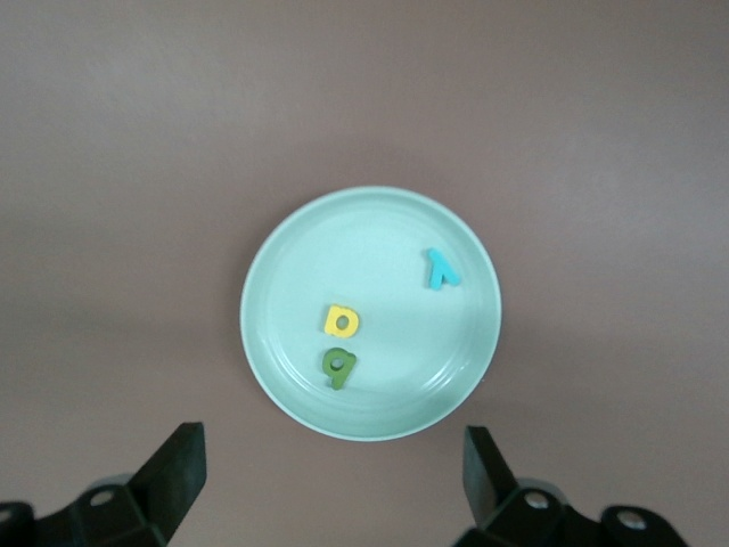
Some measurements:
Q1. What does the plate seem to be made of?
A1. Smooth, glossy plastic

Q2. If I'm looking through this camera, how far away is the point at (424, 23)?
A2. ~12.8 inches

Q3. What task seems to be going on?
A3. A gripper seems to be picking up or placing small letter-shaped pieces on a plate.

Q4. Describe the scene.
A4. A round, pale turquoise plate sits on a plain greyish-brown surface, seen from above. Three small letter-like pieces, one blue, one yellow and one green, lie on it. Two black gripper fingers reach in from the bottom corners.

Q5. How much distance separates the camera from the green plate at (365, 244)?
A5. ~13.6 inches

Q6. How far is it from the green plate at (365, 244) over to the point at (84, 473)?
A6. ~12.0 inches

